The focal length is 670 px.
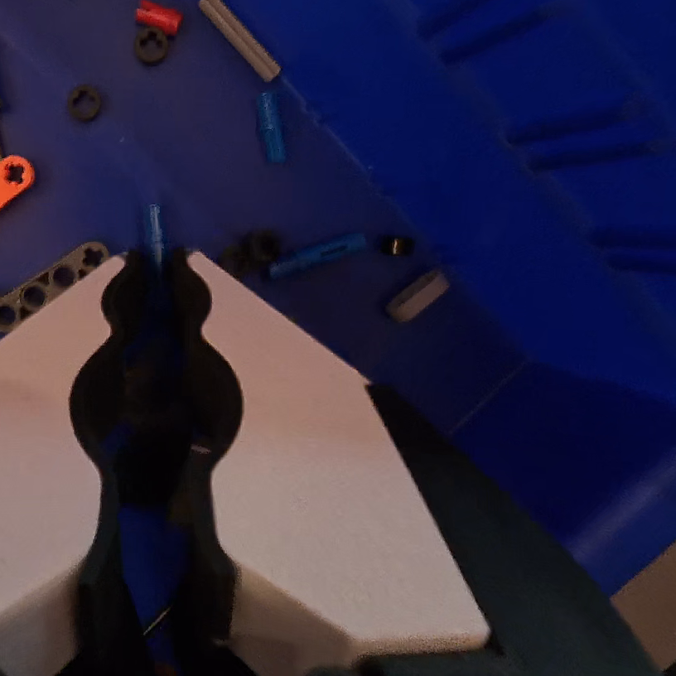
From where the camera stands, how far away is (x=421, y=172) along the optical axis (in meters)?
0.148

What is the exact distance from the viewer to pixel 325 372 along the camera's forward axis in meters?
0.101

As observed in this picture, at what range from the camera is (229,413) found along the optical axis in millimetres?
94

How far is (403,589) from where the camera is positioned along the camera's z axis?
0.236 feet

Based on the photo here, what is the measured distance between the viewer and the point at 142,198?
14.9cm

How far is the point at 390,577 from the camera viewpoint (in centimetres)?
7.3

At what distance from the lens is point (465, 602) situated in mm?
72

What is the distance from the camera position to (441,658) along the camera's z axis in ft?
0.220
